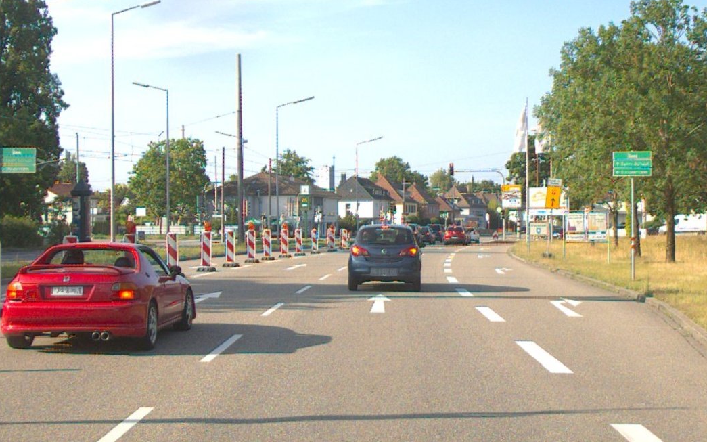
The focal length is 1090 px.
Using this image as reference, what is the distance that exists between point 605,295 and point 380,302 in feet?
18.6

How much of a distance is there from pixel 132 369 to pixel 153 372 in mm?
298

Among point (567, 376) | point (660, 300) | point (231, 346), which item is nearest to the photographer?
point (567, 376)

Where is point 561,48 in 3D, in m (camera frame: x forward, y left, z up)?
(42.43, -8.13, 6.42)

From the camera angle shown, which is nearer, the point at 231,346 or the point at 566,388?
the point at 566,388

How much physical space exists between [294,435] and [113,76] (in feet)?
106

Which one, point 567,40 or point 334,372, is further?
point 567,40

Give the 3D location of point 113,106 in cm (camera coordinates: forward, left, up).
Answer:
(3849, 836, 381)

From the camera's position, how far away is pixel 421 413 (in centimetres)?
885

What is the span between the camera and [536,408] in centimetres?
925

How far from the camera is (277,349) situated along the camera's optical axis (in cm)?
1324

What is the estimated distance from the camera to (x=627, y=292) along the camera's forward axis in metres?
24.5

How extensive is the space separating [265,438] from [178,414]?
3.78 ft

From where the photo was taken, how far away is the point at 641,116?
37753 mm

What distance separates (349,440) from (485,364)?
4499 mm

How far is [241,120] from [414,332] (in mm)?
48558

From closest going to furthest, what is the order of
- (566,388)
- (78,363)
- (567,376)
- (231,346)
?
(566,388)
(567,376)
(78,363)
(231,346)

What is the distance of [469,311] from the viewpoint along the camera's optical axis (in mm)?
18838

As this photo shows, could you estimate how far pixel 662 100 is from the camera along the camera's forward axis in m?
38.2

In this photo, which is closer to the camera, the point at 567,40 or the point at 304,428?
the point at 304,428

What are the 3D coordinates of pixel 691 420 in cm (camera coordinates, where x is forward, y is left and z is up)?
(876, -274, -153)

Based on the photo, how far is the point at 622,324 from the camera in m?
16.8

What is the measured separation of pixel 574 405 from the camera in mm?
9307
